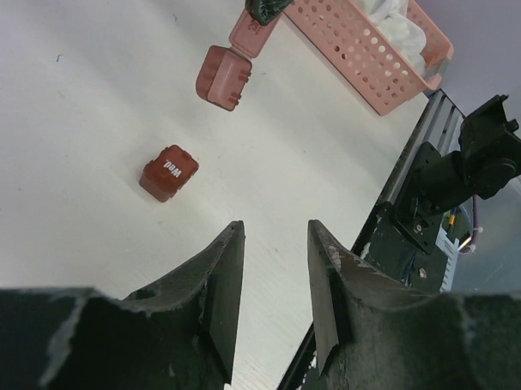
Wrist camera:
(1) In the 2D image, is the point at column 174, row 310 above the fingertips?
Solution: No.
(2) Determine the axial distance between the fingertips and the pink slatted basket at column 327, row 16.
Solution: 0.381 m.
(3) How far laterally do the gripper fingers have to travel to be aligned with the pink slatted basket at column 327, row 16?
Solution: Right 0.070 m.
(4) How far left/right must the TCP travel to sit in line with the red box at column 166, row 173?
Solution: Left 0.081 m.
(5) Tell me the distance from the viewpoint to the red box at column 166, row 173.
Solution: 0.249 m.
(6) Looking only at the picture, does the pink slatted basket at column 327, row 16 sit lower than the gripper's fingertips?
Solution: No.
